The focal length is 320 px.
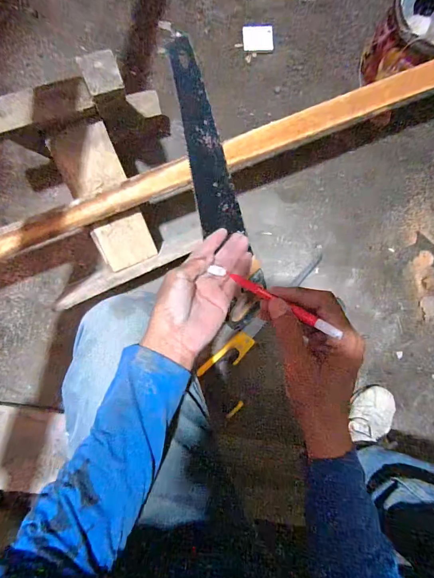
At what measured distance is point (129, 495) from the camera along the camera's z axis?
11.48 inches

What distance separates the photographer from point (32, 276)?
2.175 ft

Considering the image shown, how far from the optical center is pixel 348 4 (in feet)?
2.39

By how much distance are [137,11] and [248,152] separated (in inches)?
18.65

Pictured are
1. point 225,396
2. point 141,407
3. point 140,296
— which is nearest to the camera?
point 141,407

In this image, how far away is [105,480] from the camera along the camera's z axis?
284 mm

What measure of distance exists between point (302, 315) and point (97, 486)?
237mm

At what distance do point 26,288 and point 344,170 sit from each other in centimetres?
74.5

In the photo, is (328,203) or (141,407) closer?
(141,407)

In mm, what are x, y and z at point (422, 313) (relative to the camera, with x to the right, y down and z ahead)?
(482, 57, 749)

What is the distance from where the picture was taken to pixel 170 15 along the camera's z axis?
69.7 cm

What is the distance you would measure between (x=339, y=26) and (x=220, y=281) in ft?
2.42

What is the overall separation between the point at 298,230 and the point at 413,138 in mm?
346

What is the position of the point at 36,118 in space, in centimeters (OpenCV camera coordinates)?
(-26.0, -24.5, 46.1)

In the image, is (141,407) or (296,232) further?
(296,232)

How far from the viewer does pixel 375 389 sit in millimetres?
698

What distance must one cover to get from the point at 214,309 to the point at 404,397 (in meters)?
0.61

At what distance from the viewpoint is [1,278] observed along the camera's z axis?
66.1 cm

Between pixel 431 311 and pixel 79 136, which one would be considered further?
pixel 431 311

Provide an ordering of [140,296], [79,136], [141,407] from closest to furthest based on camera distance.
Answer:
1. [141,407]
2. [140,296]
3. [79,136]

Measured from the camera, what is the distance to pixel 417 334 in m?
0.74

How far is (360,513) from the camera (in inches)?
12.27

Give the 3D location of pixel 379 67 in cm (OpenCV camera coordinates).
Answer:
(34.4, -47.0, 67.8)
